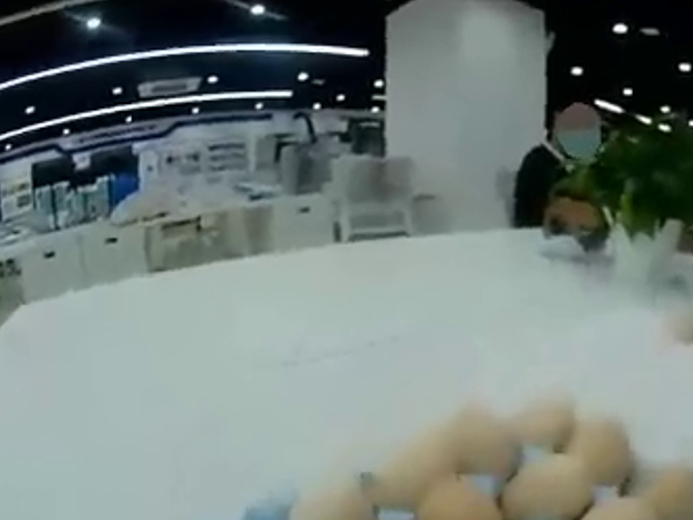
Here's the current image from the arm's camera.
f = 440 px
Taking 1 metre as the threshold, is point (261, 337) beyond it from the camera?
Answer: no
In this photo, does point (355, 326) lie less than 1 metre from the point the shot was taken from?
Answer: yes
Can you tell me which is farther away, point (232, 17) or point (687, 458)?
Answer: point (232, 17)
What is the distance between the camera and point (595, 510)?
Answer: 0.150 metres
